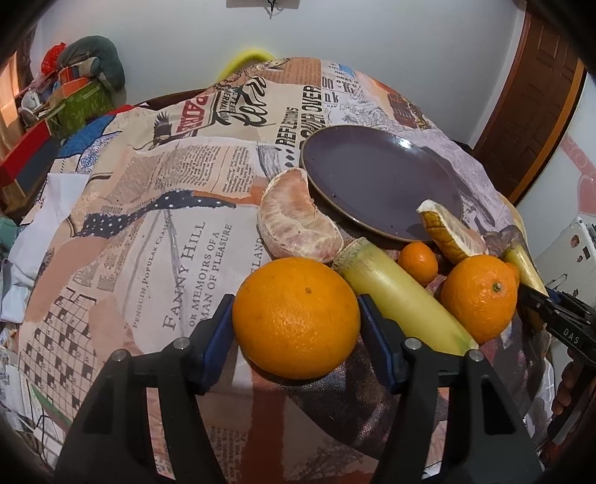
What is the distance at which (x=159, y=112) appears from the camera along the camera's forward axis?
27.2 cm

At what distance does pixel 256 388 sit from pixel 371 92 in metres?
0.648

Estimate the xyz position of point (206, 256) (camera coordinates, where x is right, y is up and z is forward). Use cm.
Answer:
(-6.2, -1.1, 14.8)

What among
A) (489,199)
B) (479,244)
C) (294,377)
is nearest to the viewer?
(294,377)

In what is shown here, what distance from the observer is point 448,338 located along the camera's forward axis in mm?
105

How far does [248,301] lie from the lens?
0.095 meters

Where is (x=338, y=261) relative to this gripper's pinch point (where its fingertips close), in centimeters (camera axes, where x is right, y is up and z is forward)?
(2.5, 2.2, 1.0)

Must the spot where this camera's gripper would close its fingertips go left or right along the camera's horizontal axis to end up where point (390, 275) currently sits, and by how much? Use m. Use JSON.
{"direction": "right", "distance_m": 0.056}

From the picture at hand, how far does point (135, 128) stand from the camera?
0.846 ft

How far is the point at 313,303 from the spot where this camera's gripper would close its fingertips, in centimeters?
4.2

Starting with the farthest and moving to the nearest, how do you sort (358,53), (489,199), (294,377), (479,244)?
(358,53), (489,199), (479,244), (294,377)

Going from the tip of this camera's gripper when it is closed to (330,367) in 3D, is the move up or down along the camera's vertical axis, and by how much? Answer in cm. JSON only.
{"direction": "down", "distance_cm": 2.1}

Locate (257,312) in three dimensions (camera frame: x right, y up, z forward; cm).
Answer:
(-1.7, -3.0, 9.0)

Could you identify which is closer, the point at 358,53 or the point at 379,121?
the point at 379,121

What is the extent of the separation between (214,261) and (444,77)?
207.4 cm

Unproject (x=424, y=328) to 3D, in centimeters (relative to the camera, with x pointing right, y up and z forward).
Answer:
(7.3, -5.1, 11.1)

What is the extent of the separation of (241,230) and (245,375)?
102mm

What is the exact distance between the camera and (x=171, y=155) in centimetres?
22.0

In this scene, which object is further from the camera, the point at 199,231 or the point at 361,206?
the point at 361,206

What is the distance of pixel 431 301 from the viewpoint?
0.121 m

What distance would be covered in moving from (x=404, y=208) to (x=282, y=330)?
18.8 cm

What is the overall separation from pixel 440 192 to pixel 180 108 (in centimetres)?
40.1

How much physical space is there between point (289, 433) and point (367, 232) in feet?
0.537

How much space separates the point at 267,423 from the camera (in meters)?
0.092

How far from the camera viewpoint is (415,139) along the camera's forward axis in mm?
333

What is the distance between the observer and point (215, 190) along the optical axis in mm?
193

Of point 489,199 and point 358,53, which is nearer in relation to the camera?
point 489,199
